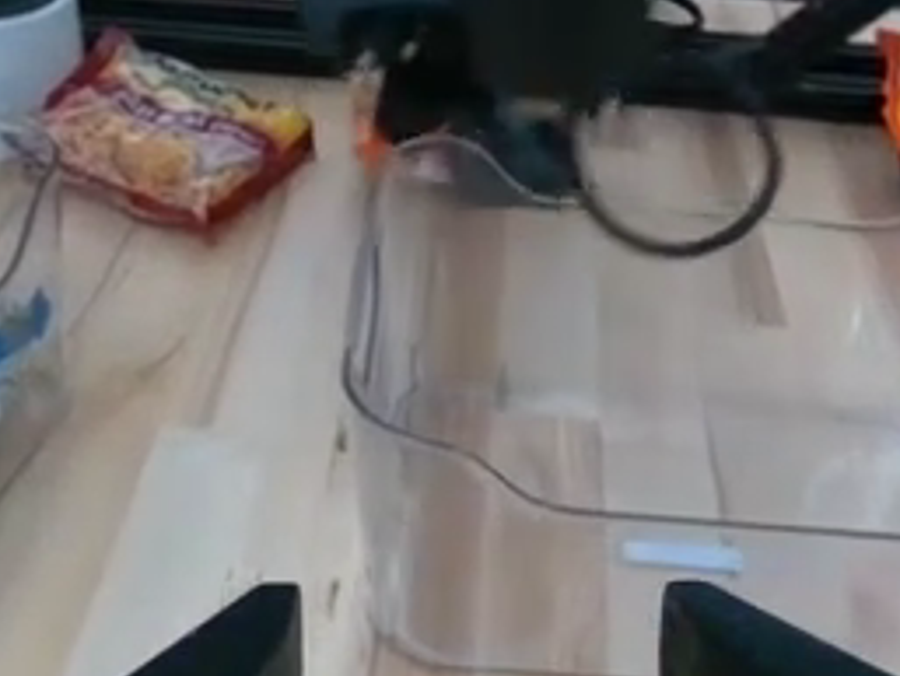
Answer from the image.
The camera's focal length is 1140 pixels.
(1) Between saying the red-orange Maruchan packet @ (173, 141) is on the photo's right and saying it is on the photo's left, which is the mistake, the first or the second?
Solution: the first
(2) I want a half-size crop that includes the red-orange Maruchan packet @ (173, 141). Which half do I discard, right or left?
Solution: right
